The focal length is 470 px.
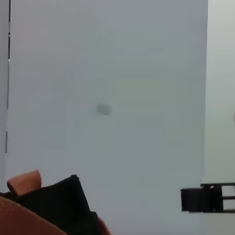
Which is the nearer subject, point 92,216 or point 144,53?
point 92,216

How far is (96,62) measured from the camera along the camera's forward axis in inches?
37.71

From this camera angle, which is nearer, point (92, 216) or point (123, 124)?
point (92, 216)

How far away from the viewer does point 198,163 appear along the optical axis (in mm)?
929

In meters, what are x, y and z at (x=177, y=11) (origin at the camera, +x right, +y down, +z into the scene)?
(0.118, -0.210, 0.935)

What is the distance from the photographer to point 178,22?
3.064 ft

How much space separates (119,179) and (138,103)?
0.524 ft

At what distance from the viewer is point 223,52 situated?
223.1 centimetres

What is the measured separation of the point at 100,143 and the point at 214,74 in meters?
1.40

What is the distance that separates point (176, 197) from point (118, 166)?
130 mm

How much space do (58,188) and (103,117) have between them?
0.57 metres

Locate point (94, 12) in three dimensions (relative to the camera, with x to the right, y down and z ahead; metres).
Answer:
(-0.046, -0.215, 0.959)

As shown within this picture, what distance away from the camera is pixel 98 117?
37.70 inches

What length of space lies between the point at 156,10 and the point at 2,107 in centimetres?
37.1

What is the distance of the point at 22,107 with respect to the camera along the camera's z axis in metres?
0.98

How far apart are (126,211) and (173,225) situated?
3.80 inches

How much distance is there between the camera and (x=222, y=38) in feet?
7.31

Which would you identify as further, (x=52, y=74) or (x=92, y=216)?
(x=52, y=74)

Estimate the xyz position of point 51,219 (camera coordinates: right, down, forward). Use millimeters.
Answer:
(-50, 77, 358)

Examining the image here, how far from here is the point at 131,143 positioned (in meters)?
0.95

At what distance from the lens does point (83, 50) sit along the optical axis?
962mm
